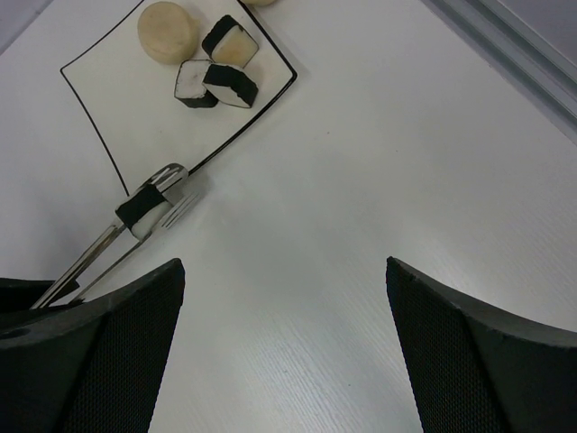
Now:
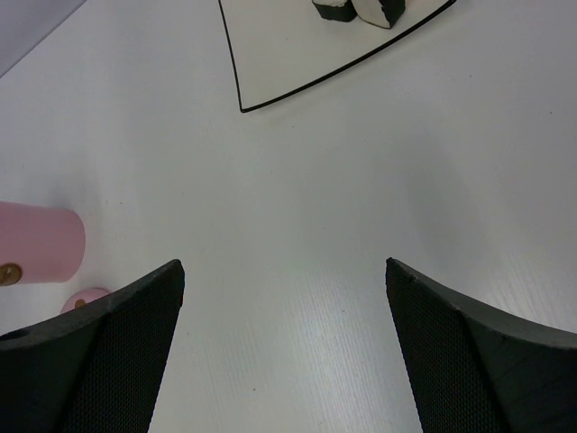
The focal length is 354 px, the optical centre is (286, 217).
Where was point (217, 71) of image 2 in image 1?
[101, 173]
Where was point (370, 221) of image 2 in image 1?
[283, 279]
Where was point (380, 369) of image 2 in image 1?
[334, 413]
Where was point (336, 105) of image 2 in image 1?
[224, 182]
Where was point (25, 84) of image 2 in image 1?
out of view
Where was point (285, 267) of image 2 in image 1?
[219, 346]
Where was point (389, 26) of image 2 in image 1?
[248, 106]
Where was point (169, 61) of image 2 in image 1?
[46, 173]
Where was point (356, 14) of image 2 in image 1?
[218, 100]
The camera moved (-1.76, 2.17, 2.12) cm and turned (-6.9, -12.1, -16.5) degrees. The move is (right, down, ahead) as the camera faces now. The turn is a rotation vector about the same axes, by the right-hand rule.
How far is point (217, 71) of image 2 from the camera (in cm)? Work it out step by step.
Same point in image 1: (101, 173)
Lens distortion: small
With the camera's turn undone = (101, 173) rotated by (6.9, 12.1, 16.5) degrees = (208, 96)
Parallax in y = 96 - 71 = 25 px
Pixels from centre = 96 - 217 = -121 px
Depth = (focal length · move down - pixels from centre · move ahead) / parallax = (354 · 2.17 - (-121) · 2.12) / 25 = (768.18 - (-256.52)) / 25 = 1024.7 / 25 = 41.0 cm
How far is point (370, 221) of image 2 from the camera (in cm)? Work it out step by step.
Same point in image 1: (283, 279)
Lens distortion: small
With the camera's turn undone = (283, 279) rotated by (6.9, 12.1, 16.5) degrees = (346, 244)
Parallax in x = 346 - 370 = -24 px
Pixels from centre = 346 - 286 = 60 px
Depth = (focal length · move right - pixels from centre · move ahead) / parallax = (354 · (-1.76) - 60 · 2.12) / (-24) = (-623.04 - 127.2) / (-24) = -750.24 / (-24) = 31.3 cm
